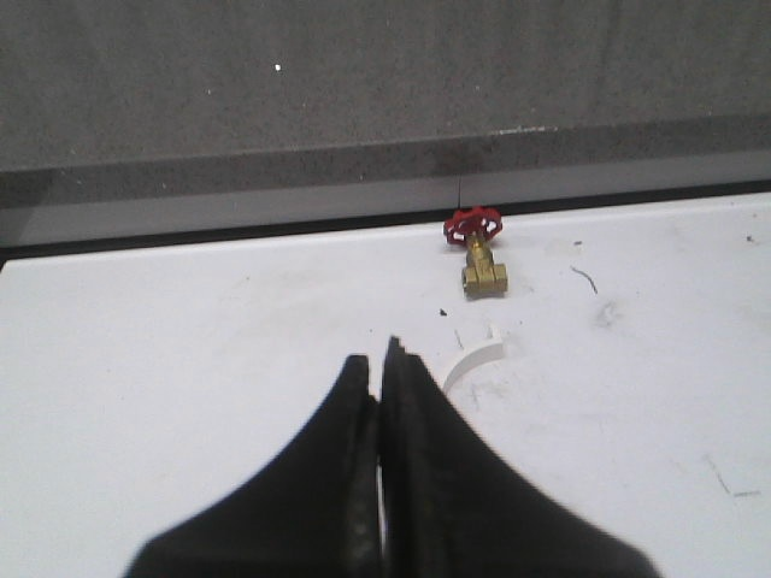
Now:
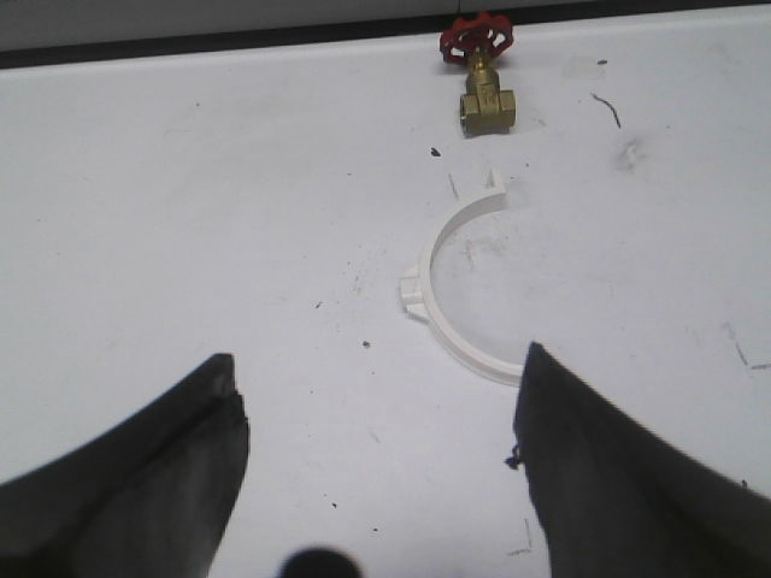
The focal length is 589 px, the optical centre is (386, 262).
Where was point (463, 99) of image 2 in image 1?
[464, 271]
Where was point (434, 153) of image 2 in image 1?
[441, 313]
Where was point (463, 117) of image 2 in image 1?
[464, 285]
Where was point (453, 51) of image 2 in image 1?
[455, 235]
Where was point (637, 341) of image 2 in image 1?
[629, 472]
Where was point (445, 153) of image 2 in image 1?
[451, 313]
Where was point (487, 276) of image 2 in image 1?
[491, 415]
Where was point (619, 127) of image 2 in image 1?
[596, 292]
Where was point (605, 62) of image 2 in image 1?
[580, 242]
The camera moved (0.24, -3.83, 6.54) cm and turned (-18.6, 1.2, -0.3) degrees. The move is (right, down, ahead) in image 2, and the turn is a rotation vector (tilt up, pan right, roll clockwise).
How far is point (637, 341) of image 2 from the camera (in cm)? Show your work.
Match in image 1: (629, 472)
Lens distortion: small
With the camera's turn undone = (629, 472) rotated by (18.6, -1.2, 0.3) degrees = (601, 273)
Shift in y = 273 - 341 = -68 px
Pixels from centre = 273 - 262 = 11 px
Depth = (focal length * move down - pixels from centre * move ahead) / shift = (589 * (-3.83) - 11 * 6.54) / (-68) = (-2255.87 - 71.94) / (-68) = -2327.81 / (-68) = 34.2 cm
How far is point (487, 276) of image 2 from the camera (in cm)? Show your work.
Match in image 1: (491, 415)
Lens distortion: small
With the camera's turn undone = (491, 415) rotated by (18.6, -1.2, 0.3) degrees = (475, 221)
Shift in y = 221 - 276 = -55 px
Pixels from centre = 221 - 262 = -41 px
Depth = (focal length * move down - pixels from centre * move ahead) / shift = (589 * (-3.83) - (-41) * 6.54) / (-55) = (-2255.87 - (-268.14)) / (-55) = -1987.73 / (-55) = 36.1 cm
